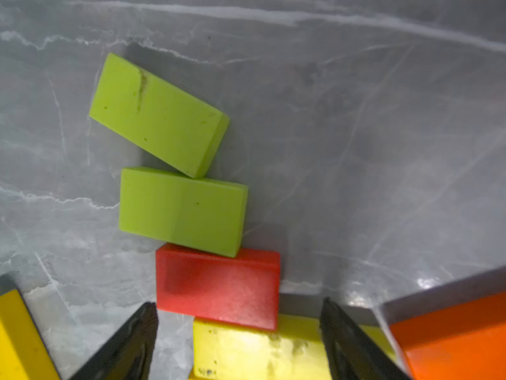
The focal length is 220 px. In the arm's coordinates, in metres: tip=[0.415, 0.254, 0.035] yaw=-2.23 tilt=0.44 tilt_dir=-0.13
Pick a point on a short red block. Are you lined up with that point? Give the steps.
Short red block: pixel (217, 286)
Where the gripper would land: (234, 306)
Offset right in the picture ≈ -0.008 m
Offset up in the picture ≈ 0.009 m
Picture right, in the arm's axes = (cos(yaw), sin(yaw)) = (cos(-2.23), sin(-2.23)) = (-0.612, -0.790)
Picture up, in the arm's axes = (-sin(yaw), cos(yaw)) = (0.790, -0.612)
Move = offset right · picture right + offset up · picture up = -0.008 · (-0.612, -0.790) + 0.009 · (0.790, -0.612) = (0.012, 0.001) m
New position = tip + move = (0.415, 0.254) + (0.012, 0.001) = (0.427, 0.255) m
Distance to move = √(0.012² + 0.001²) = 0.012 m
Lined up (within 0.02 m)? 0.012 < 0.02, so yes
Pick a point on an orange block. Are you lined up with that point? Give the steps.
Orange block: pixel (467, 336)
Where the gripper would land: (234, 306)
Offset right in the picture ≈ 0.091 m
Offset up in the picture ≈ 0.000 m
Picture right, in the arm's axes = (cos(yaw), sin(yaw)) = (cos(-2.23), sin(-2.23)) = (-0.612, -0.790)
Picture up, in the arm's axes = (-sin(yaw), cos(yaw)) = (0.790, -0.612)
Move = offset right · picture right + offset up · picture up = 0.091 · (-0.612, -0.790) + 0.000 · (0.790, -0.612) = (-0.056, -0.072) m
New position = tip + move = (0.415, 0.254) + (-0.056, -0.072) = (0.359, 0.182) m
Distance to move = √((-0.056)² + (-0.072)²) = 0.091 m
Lined up (within 0.02 m)? 0.091 ≥ 0.02, so no
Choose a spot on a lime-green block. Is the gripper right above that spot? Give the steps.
Lime-green block: pixel (182, 210)
Where the gripper would land: (234, 306)
Offset right in the picture ≈ -0.025 m
Offset up in the picture ≈ 0.042 m
Picture right, in the arm's axes = (cos(yaw), sin(yaw)) = (cos(-2.23), sin(-2.23)) = (-0.612, -0.790)
Picture up, in the arm's axes = (-sin(yaw), cos(yaw)) = (0.790, -0.612)
Move = offset right · picture right + offset up · picture up = -0.025 · (-0.612, -0.790) + 0.042 · (0.790, -0.612) = (0.048, -0.006) m
New position = tip + move = (0.415, 0.254) + (0.048, -0.006) = (0.463, 0.248) m
Distance to move = √(0.048² + (-0.006)²) = 0.048 m
Lined up (within 0.02 m)? 0.048 ≥ 0.02, so no
